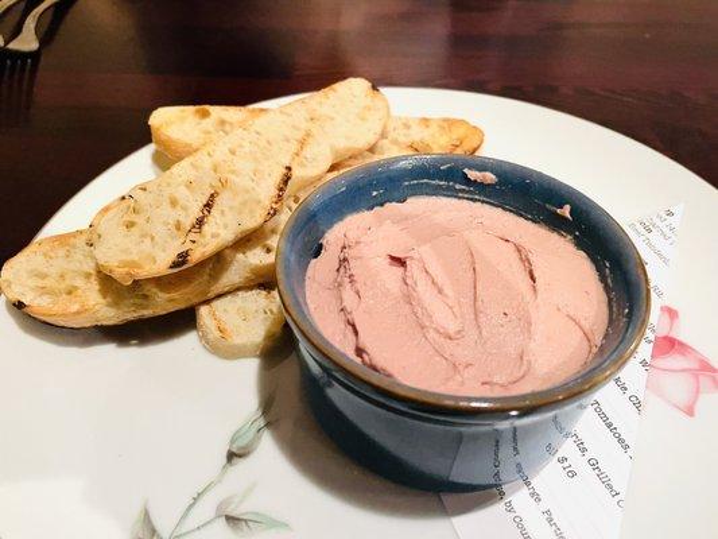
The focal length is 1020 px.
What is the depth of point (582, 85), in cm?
46.5
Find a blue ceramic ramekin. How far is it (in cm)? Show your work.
Location: (451, 419)
Opposite edges: (373, 468), (548, 177)
Apparent size = sqrt((548 - 373)^2 + (468 - 177)^2) = 340 px
Actual size: about 8.7 cm
Distance from the camera = focal length * actual size / apparent size = 1020 * 8.7 / 340 = 26.1 cm
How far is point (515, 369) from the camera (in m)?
0.252
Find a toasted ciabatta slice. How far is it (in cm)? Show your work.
Location: (228, 119)
Opposite edges: (150, 127), (481, 135)
Apparent size = sqrt((481 - 150)^2 + (135 - 127)^2) = 331 px
Actual size: about 11.8 cm
Distance from the camera = focal length * actual size / apparent size = 1020 * 11.8 / 331 = 36.4 cm
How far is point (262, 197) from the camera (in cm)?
30.8
